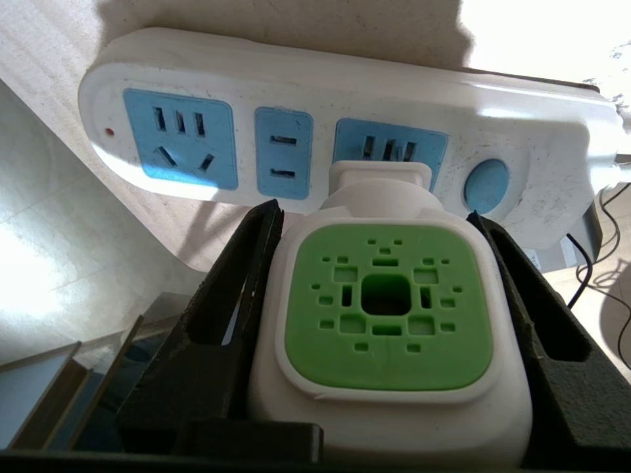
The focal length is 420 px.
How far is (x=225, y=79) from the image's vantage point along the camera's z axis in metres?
0.138

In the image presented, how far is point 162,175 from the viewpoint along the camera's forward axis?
0.166m

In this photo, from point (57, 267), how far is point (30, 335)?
2.158ft

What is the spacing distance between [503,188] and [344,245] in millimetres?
88

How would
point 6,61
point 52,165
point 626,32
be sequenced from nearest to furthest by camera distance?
point 626,32 < point 6,61 < point 52,165

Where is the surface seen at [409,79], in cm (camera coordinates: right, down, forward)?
(3.1, -5.2, 13.8)

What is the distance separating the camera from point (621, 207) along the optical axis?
3.337ft

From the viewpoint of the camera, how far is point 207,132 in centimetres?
15.1

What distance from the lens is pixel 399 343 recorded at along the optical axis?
71 mm

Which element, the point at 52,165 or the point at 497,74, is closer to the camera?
the point at 497,74

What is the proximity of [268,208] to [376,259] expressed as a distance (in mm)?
44

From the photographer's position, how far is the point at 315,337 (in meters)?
0.073

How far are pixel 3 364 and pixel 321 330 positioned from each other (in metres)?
2.948

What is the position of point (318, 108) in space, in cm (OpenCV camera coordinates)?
(0.1, -4.2, 13.9)

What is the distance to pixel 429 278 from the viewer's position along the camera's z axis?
0.264 feet

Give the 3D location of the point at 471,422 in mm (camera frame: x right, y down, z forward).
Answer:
(24, 29, 64)

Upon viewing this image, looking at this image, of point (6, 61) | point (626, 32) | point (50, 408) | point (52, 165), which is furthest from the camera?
point (50, 408)

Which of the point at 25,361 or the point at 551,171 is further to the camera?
the point at 25,361

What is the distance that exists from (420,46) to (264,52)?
5.3 centimetres

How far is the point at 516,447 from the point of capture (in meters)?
0.064

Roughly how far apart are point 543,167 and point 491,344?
9.7 cm

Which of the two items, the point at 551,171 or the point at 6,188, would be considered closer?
the point at 551,171

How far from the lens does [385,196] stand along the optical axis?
0.337 ft
